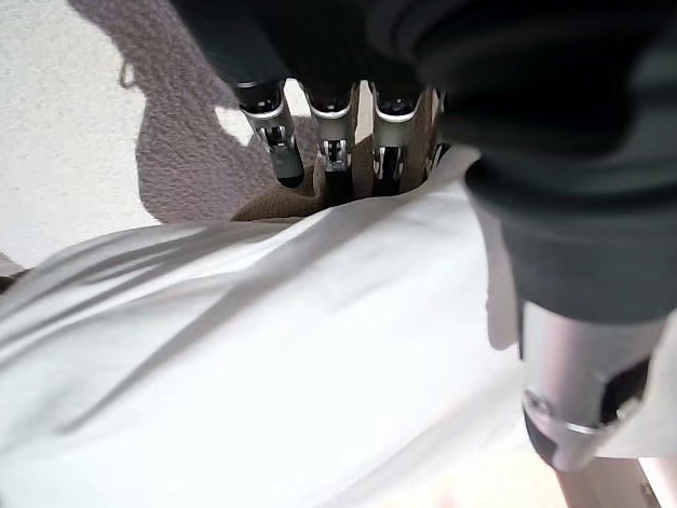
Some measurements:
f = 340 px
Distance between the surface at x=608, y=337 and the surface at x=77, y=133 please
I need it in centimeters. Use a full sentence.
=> Between the surface at x=608, y=337 and the surface at x=77, y=133, the distance is 53.5 cm.
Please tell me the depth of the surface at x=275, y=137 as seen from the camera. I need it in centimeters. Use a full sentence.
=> In this image, the depth of the surface at x=275, y=137 is roughly 13.2 cm.
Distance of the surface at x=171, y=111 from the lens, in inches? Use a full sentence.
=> In camera coordinates, the surface at x=171, y=111 has a depth of 16.5 in.
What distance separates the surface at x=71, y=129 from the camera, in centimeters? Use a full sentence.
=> The surface at x=71, y=129 appears at a camera distance of 42.0 cm.
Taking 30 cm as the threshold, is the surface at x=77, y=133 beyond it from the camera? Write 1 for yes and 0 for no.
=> 1
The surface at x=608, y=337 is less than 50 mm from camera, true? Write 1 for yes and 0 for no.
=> 0
